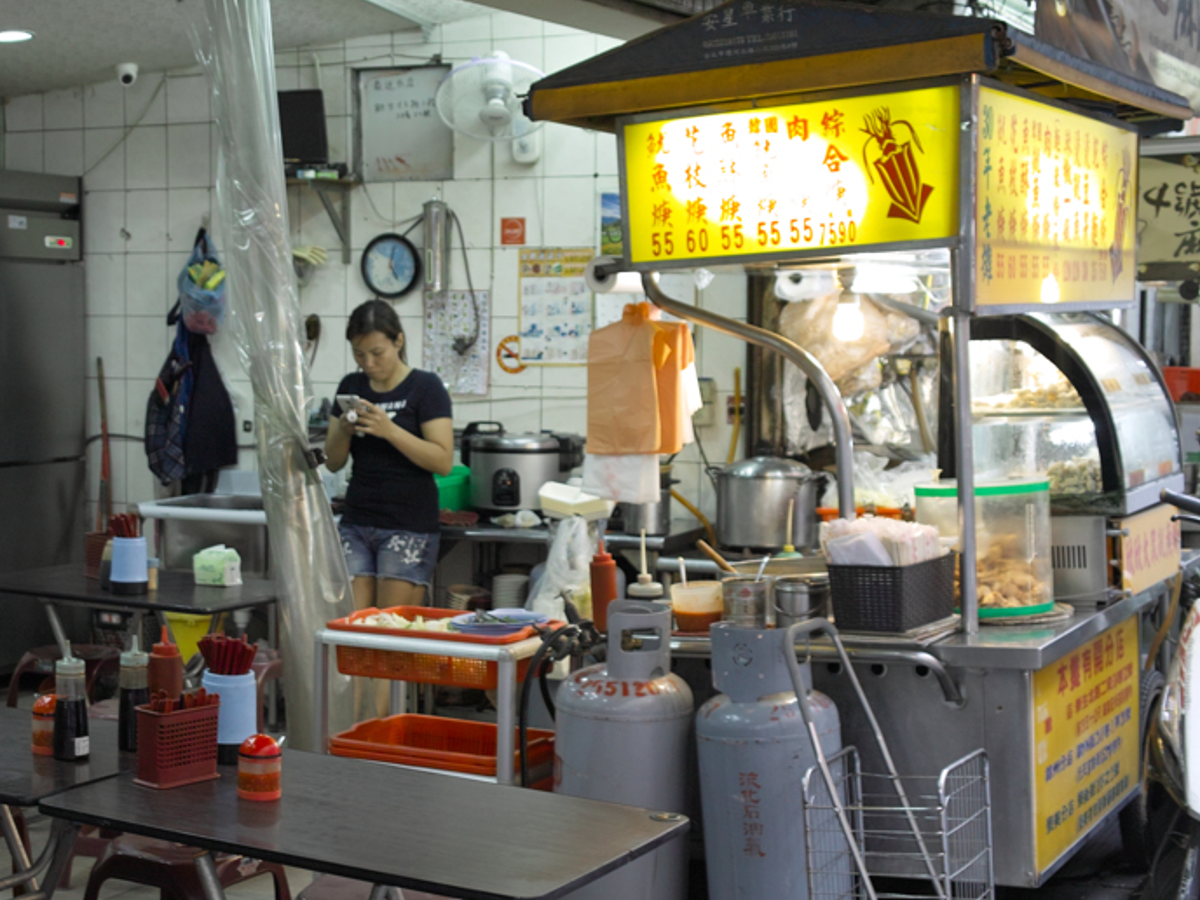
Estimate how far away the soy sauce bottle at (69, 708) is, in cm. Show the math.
Opposite edges: (72, 657), (72, 761)
Real size: about 18.5 cm
Apparent size = 761 - 657 = 104 px
Focal length: about 2030 px
Depth = focal length * real size / apparent size = 2030 * 18.5 / 104 = 361.1 cm
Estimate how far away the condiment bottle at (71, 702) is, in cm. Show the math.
Opposite edges: (71, 656), (71, 761)
Real size: about 18.6 cm
Apparent size = 761 - 656 = 105 px
Depth = focal length * real size / apparent size = 2030 * 18.6 / 105 = 359.6 cm
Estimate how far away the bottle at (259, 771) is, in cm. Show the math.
Opposite edges: (259, 733), (259, 801)
Real size: about 11.1 cm
Apparent size = 801 - 733 = 68 px
Depth = focal length * real size / apparent size = 2030 * 11.1 / 68 = 331.4 cm
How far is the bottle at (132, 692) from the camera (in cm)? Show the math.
Opposite edges: (135, 632), (132, 752)
Real size: about 22.9 cm
Apparent size = sqrt((135 - 132)^2 + (752 - 632)^2) = 120 px
Depth = focal length * real size / apparent size = 2030 * 22.9 / 120 = 387.4 cm
